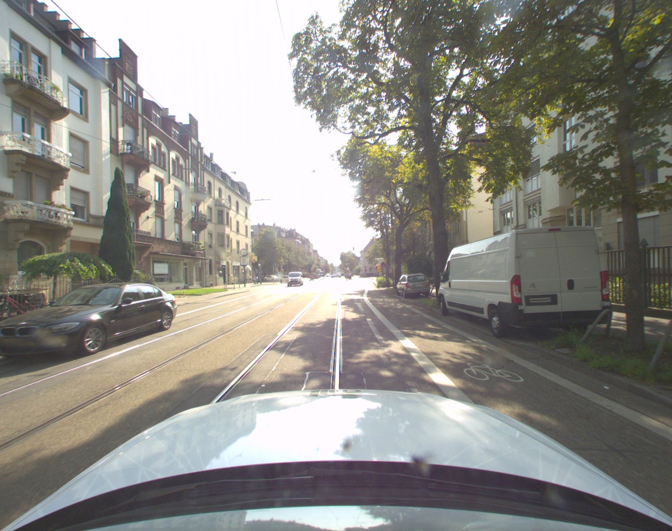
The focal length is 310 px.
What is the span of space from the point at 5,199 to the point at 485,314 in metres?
22.4

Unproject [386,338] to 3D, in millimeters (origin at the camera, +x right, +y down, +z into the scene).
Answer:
(1170, 1669, 7263)

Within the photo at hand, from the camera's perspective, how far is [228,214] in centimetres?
4550

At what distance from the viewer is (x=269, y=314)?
12158mm

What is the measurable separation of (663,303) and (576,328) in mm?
5044

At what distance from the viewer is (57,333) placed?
6.22m

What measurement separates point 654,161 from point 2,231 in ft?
79.2

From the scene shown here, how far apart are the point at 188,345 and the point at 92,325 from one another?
196 centimetres

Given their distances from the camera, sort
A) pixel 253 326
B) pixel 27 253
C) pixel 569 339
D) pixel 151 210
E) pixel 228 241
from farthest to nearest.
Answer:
pixel 228 241 → pixel 151 210 → pixel 27 253 → pixel 253 326 → pixel 569 339

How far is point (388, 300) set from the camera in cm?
1829

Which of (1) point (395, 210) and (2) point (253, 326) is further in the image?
(1) point (395, 210)

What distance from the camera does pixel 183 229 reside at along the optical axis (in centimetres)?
3421

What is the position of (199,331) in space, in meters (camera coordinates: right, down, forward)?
(-3.81, 1.82, 8.59)

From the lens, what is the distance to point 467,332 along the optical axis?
8.37 meters

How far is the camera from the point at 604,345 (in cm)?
556

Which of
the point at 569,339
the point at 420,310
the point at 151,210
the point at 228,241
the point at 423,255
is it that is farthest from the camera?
the point at 228,241

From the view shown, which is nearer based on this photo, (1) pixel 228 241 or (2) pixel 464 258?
(2) pixel 464 258

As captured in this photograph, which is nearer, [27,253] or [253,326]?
[253,326]

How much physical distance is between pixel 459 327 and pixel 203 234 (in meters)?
37.0

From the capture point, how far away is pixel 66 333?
613 centimetres

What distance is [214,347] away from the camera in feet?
21.3

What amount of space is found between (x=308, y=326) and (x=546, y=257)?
20.0 ft

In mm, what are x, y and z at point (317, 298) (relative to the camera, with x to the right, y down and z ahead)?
(-1228, 2114, 19894)
